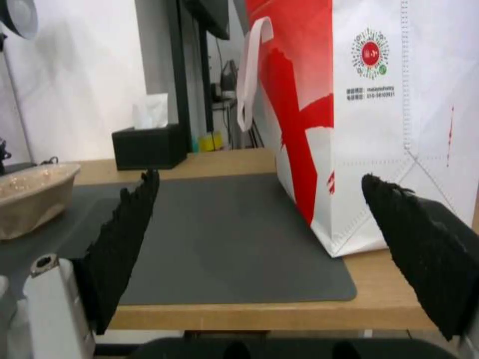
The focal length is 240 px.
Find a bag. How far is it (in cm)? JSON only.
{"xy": [369, 81], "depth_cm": 29.3}
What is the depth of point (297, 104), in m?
0.328
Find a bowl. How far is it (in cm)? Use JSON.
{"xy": [35, 193], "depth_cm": 42.8}
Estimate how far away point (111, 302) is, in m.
0.081
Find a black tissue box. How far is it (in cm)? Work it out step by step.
Position in the image: (158, 148)
Edge pixels: (114, 150), (185, 145)
Apparent size = sqrt((185 - 114)^2 + (150 - 145)^2) = 71 px
Physical size ≈ 22.5 cm
Distance = focal length * physical size / apparent size = 240 * 22.5 / 71 = 76.1 cm
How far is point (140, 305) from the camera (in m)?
0.303
